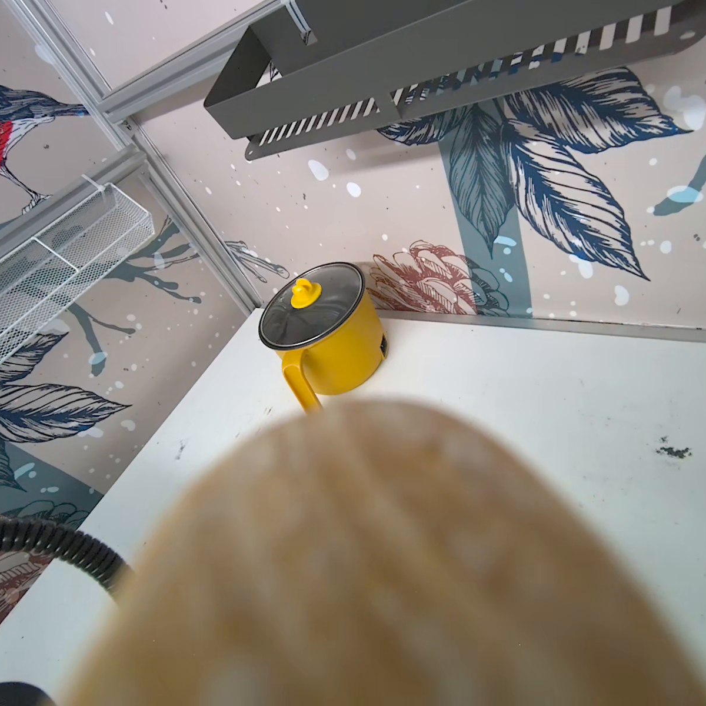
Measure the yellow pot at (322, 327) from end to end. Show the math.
Actual span ≈ 16.9 cm
Endpoints: (296, 281), (359, 384)
Span in the image = √((359 − 296)² + (384 − 281)²) = 121 px
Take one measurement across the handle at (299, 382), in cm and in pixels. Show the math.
Actual span ≈ 8.6 cm
Endpoints: (289, 350), (309, 412)
Span in the image = √((309 − 289)² + (412 − 350)²) = 65 px
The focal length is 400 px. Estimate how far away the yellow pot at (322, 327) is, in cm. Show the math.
Depth = focal length × actual span / span in the image = 400 × 16.9 / 121 = 55.9 cm
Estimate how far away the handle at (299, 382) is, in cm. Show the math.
Depth = focal length × actual span / span in the image = 400 × 8.6 / 65 = 52.9 cm
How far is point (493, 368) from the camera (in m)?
0.539
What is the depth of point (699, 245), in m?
0.430
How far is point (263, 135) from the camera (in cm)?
42.1
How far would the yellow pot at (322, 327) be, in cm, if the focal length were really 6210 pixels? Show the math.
Depth = focal length × actual span / span in the image = 6210 × 16.9 / 121 = 867.3 cm
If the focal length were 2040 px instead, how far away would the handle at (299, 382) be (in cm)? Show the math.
Depth = focal length × actual span / span in the image = 2040 × 8.6 / 65 = 269.9 cm
